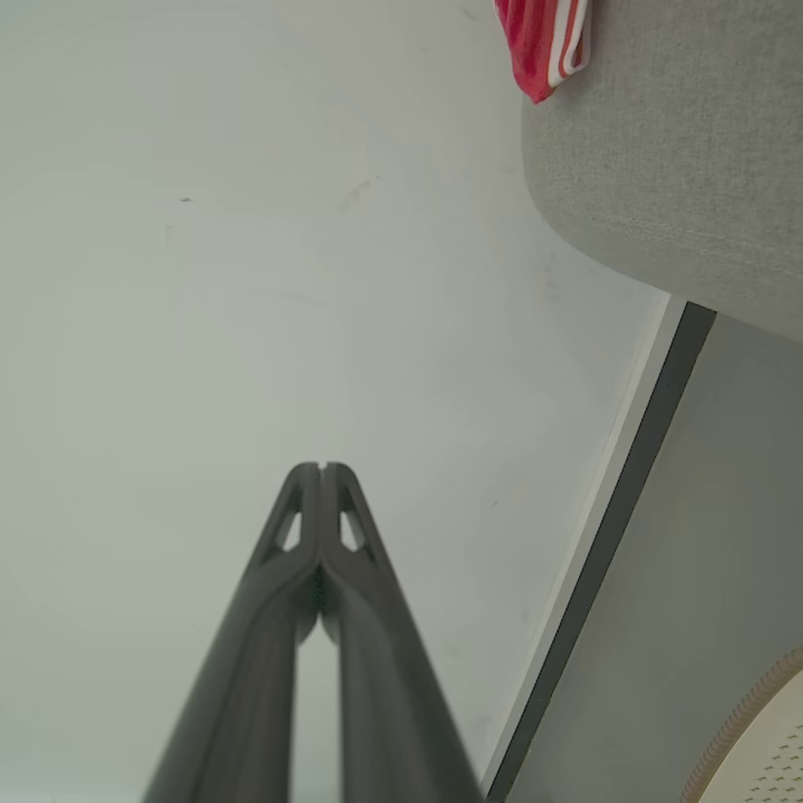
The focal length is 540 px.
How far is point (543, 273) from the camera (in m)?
0.581
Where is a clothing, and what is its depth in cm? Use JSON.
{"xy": [545, 40], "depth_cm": 26.4}
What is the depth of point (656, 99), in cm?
22.9
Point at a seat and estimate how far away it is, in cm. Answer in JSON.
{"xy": [789, 166], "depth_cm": 17.3}
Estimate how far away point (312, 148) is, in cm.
51.4
